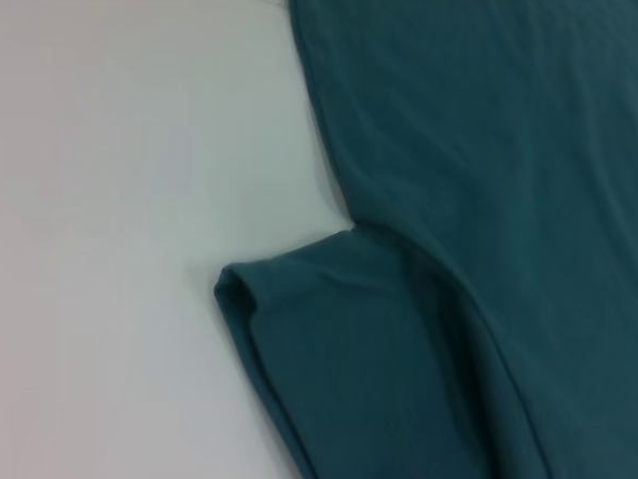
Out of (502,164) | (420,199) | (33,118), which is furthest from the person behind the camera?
(502,164)

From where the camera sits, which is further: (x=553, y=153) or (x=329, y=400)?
(x=553, y=153)

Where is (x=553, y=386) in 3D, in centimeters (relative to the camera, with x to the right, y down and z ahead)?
(9.0, 5.7, 25.5)

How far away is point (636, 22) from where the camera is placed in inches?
21.64

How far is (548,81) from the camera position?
1.369ft

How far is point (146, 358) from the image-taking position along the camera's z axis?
196 mm

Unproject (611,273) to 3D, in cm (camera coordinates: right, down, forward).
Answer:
(14.0, 1.6, 32.0)

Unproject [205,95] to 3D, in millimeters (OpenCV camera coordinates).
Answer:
(-48, -61, 278)

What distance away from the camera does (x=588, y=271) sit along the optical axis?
0.313 m

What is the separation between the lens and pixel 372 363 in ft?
0.755

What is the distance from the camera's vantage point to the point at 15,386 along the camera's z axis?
176 millimetres

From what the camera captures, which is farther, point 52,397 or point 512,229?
point 512,229

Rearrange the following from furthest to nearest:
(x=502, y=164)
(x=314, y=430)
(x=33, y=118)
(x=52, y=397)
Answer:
(x=502, y=164), (x=33, y=118), (x=314, y=430), (x=52, y=397)

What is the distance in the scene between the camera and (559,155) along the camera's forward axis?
367mm

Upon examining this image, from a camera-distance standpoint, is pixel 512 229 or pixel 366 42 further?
pixel 366 42

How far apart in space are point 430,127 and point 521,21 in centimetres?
17.5

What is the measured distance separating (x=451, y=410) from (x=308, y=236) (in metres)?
0.083

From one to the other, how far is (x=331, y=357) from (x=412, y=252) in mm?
66

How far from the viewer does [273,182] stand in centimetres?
26.4

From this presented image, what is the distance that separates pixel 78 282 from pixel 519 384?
0.528 feet

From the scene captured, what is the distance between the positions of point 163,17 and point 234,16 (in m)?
0.038

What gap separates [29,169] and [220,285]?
0.074 m

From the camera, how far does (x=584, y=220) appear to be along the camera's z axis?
0.339 m
